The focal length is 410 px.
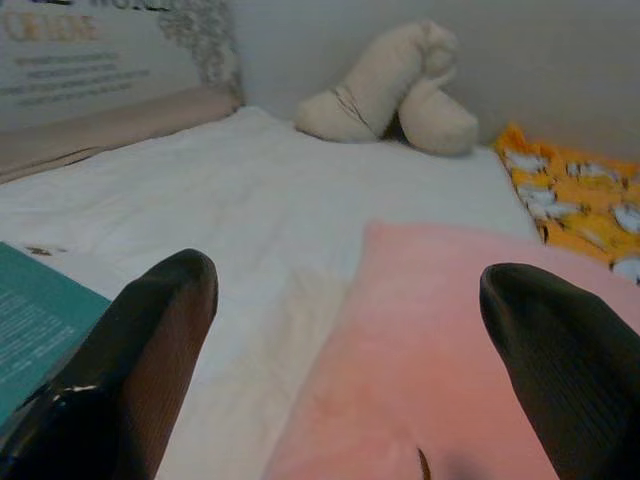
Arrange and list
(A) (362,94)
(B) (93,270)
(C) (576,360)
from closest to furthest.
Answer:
(C) (576,360) < (B) (93,270) < (A) (362,94)

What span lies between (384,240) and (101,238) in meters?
0.362

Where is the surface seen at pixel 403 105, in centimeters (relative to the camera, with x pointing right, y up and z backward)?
(21.7, 34.5, -104.7)

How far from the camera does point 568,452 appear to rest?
0.071 metres

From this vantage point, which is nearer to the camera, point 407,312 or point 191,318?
point 191,318

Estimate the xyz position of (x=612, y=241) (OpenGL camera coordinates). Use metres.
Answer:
(0.463, -0.003, -0.642)

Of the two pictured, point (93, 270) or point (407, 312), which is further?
point (93, 270)

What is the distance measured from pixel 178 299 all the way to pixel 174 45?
1.097 metres

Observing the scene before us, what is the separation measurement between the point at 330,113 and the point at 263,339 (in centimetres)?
79.6

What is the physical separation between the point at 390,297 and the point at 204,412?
165 millimetres

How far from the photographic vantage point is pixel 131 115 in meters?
0.898

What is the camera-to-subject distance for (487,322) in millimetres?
104

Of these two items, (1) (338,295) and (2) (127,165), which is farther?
(2) (127,165)

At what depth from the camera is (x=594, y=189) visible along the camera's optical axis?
0.858 metres

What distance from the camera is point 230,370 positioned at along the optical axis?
1.101 ft

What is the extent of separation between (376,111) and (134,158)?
23.37 inches

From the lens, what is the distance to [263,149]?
90.0 centimetres

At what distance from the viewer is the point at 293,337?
380 mm

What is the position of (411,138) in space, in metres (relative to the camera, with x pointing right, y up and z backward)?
(0.238, 0.261, -1.052)

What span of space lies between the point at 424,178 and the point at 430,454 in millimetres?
738

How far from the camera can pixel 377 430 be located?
166mm

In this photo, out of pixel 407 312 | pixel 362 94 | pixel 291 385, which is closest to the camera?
pixel 407 312

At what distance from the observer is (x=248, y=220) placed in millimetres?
596
